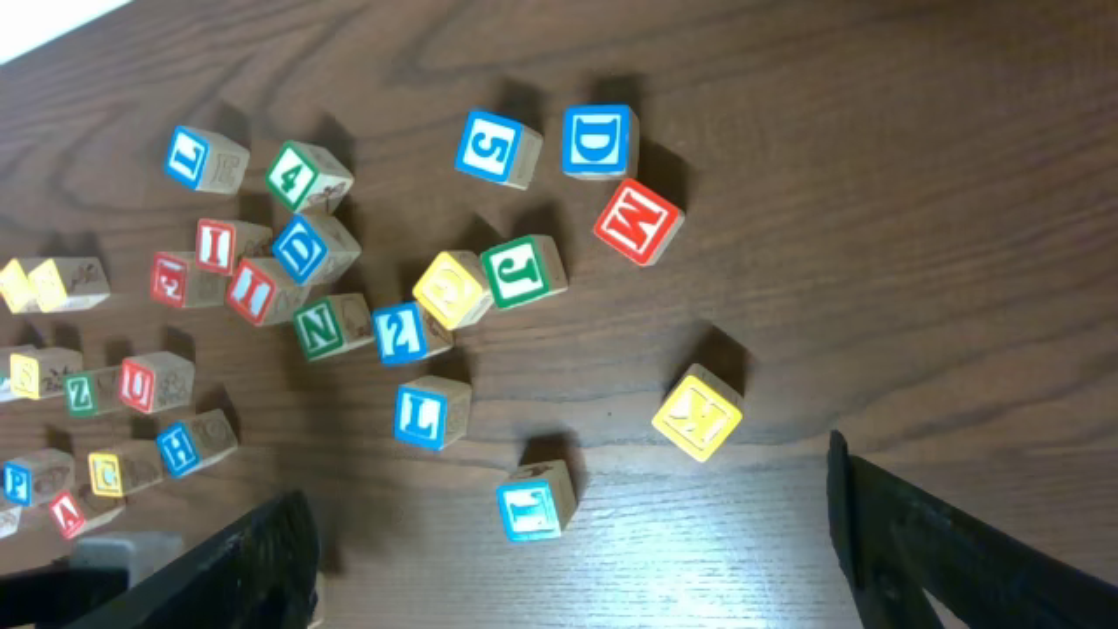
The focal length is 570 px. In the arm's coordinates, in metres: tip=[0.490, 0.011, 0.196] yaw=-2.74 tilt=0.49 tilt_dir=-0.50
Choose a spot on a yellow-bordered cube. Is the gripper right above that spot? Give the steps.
Yellow-bordered cube: pixel (696, 420)
Where the gripper would land: (681, 363)
Error right in the picture ≈ 0.010 m
Error up in the picture ≈ -0.022 m
Picture right, in the arm's axes = (cos(yaw), sin(yaw)) = (cos(-2.74), sin(-2.74)) = (-0.920, -0.391)
Picture up, in the arm's axes = (-sin(yaw), cos(yaw)) = (0.391, -0.920)
Move = error right × picture right + error up × picture up = 0.010 × (-0.920, -0.391) + (-0.022) × (0.391, -0.920) = (-0.018, 0.016) m
New position = tip + move = (0.490, 0.011) + (-0.018, 0.016) = (0.472, 0.027) m
Distance to move = √((-0.018)² + 0.016²) = 0.024 m
Lined up (within 0.02 m)? 0.024 ≥ 0.02, so no
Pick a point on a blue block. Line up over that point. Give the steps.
Blue block: pixel (184, 166)
Where the gripper would land: (681, 363)
Error right in the picture ≈ -0.293 m
Error up in the picture ≈ 0.109 m
Picture right, in the arm's axes = (cos(yaw), sin(yaw)) = (cos(-2.74), sin(-2.74)) = (-0.920, -0.391)
Picture up, in the arm's axes = (-sin(yaw), cos(yaw)) = (0.391, -0.920)
Move = error right × picture right + error up × picture up = -0.293 × (-0.920, -0.391) + 0.109 × (0.391, -0.920) = (0.312, 0.014) m
New position = tip + move = (0.490, 0.011) + (0.312, 0.014) = (0.802, 0.025) m
Distance to move = √(0.312² + 0.014²) = 0.312 m
Lined up before moving (within 0.02 m)? 0.312 ≥ 0.02, so no
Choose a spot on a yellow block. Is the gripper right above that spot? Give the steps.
Yellow block: pixel (107, 479)
Where the gripper would land: (681, 363)
Error right in the picture ≈ -0.386 m
Error up in the picture ≈ -0.099 m
Picture right, in the arm's axes = (cos(yaw), sin(yaw)) = (cos(-2.74), sin(-2.74)) = (-0.920, -0.391)
Picture up, in the arm's axes = (-sin(yaw), cos(yaw)) = (0.391, -0.920)
Move = error right × picture right + error up × picture up = -0.386 × (-0.920, -0.391) + (-0.099) × (0.391, -0.920) = (0.316, 0.242) m
New position = tip + move = (0.490, 0.011) + (0.316, 0.242) = (0.806, 0.253) m
Distance to move = √(0.316² + 0.242²) = 0.398 m
Lined up (within 0.02 m)? 0.398 ≥ 0.02, so no
